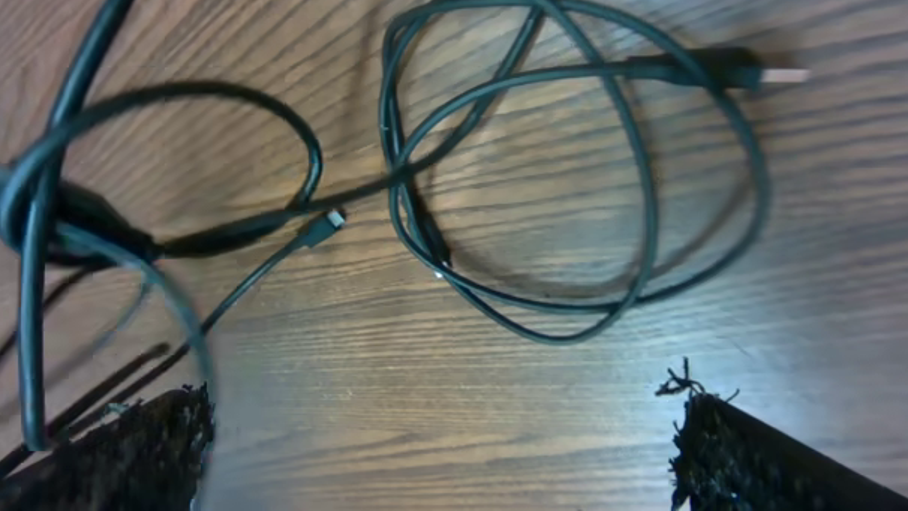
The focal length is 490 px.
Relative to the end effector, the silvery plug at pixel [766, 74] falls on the right.
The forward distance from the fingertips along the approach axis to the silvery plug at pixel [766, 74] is 86 millimeters.
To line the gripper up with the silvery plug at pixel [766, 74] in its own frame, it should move 98 millimeters to the right and 56 millimeters up.
